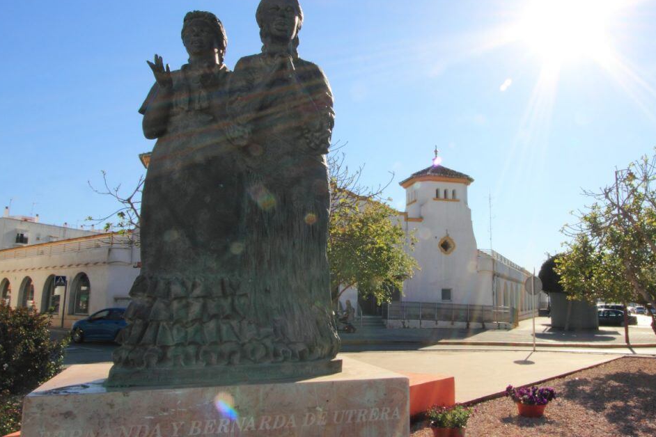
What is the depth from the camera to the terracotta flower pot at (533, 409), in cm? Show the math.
Opposite edges: (516, 404), (546, 407)
True span across the line of sight ≈ 36.0 cm
Span in the image = √((546 - 516)² + (407 - 404)²) = 30 px
Focal length ≈ 570 px
Distance from the camera = focal length · true span / span in the image = 570 · 36.0 / 30 = 684.0 cm
